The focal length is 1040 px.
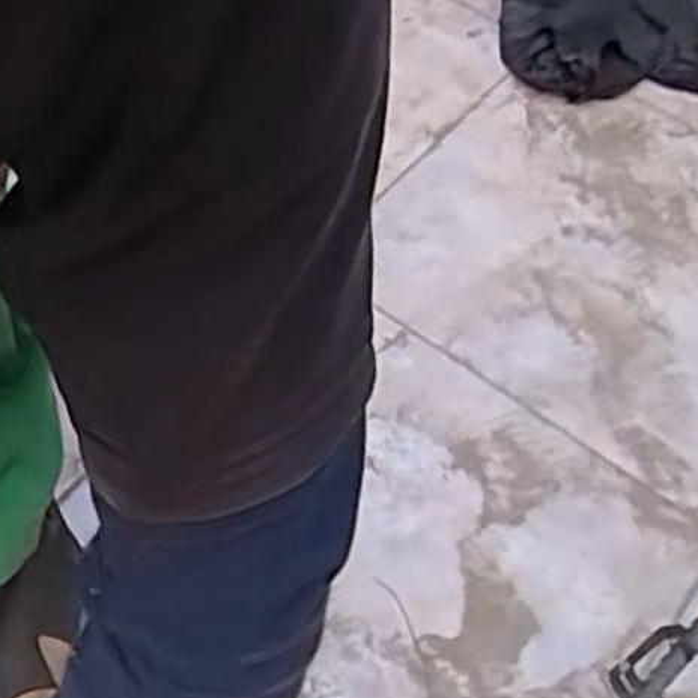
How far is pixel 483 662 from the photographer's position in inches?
29.01

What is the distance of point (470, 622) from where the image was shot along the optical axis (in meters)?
0.757

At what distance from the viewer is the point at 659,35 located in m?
1.155

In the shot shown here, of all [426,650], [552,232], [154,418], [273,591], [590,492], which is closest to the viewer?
[154,418]

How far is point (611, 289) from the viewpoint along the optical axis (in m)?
0.945

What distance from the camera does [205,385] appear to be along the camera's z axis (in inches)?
10.23

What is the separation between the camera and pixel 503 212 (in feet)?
3.340

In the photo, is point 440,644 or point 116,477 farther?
point 440,644

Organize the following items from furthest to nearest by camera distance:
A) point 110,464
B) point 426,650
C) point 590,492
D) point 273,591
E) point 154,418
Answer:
point 590,492, point 426,650, point 273,591, point 110,464, point 154,418

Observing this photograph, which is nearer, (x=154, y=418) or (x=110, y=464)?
(x=154, y=418)

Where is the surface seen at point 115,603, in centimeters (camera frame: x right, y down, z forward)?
(-7.8, 8.5, 33.7)

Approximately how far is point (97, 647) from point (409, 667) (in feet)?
1.415

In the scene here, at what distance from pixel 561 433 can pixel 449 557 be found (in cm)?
14.8

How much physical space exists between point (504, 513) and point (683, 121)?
0.529 metres

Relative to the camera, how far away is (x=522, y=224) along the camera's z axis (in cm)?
100.7

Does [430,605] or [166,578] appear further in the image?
[430,605]

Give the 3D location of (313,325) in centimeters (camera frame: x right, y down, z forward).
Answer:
(-1.0, -0.6, 27.8)

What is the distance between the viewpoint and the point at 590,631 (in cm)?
75.8

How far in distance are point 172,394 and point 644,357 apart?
723 mm

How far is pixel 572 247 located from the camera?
3.191 feet

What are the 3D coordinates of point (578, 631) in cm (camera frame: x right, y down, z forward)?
(16.3, 20.2, 75.8)

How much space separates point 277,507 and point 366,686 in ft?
1.426

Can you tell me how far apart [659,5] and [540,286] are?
404mm
